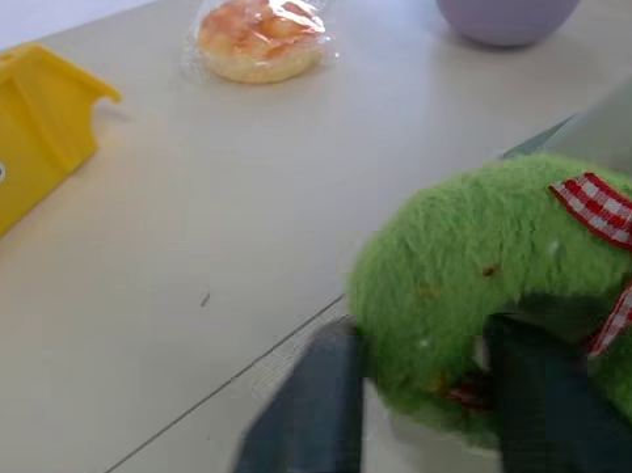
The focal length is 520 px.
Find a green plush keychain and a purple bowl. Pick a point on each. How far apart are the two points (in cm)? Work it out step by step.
Green plush keychain: pixel (548, 240), depth ≈ 8.5 cm
Purple bowl: pixel (484, 18), depth ≈ 40.5 cm
Difference in the image plane ≈ 21.8 cm
Depth difference = 40.5 − 8.5 = 32.0 cm
Distance = √(difference in the image plane² + depth difference²) = √(21.8² + 32.0²) = 38.7 cm
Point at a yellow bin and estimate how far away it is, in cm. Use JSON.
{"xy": [26, 100], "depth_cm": 27.9}
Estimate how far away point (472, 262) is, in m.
0.09
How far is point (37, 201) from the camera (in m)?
0.31
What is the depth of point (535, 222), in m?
0.09
